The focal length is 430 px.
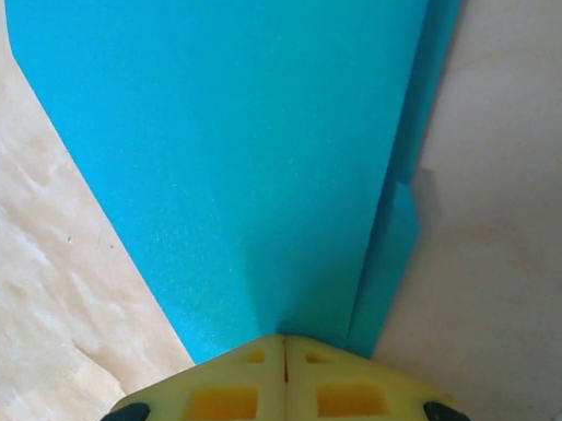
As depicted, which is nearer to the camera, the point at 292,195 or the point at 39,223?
the point at 292,195

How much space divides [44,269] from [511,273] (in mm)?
124

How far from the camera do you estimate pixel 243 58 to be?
0.240ft

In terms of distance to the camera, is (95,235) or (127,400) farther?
(95,235)

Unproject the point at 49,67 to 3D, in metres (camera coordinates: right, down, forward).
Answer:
(-0.054, -0.033, 0.098)

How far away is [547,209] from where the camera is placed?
62 millimetres

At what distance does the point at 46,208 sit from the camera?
11.8cm

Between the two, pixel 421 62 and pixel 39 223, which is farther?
pixel 39 223

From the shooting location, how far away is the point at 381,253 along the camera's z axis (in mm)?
75

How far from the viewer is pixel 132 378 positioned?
12.6 cm

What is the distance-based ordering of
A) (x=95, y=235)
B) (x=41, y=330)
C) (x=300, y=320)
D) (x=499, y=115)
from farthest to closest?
1. (x=41, y=330)
2. (x=95, y=235)
3. (x=300, y=320)
4. (x=499, y=115)

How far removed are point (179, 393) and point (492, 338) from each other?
2.05 inches

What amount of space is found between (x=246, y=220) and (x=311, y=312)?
0.072ft

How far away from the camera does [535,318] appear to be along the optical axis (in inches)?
2.67

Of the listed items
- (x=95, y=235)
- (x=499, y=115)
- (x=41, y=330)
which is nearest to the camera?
(x=499, y=115)

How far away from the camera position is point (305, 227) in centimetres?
7.9

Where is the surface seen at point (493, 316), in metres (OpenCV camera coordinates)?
(0.035, 0.017, 0.071)

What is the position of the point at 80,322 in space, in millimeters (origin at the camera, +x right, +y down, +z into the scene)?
(-60, 33, 129)

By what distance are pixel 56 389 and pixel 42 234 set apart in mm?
62

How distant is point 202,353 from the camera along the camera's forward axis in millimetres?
105

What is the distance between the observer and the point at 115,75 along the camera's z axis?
0.293ft

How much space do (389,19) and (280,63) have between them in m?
0.019
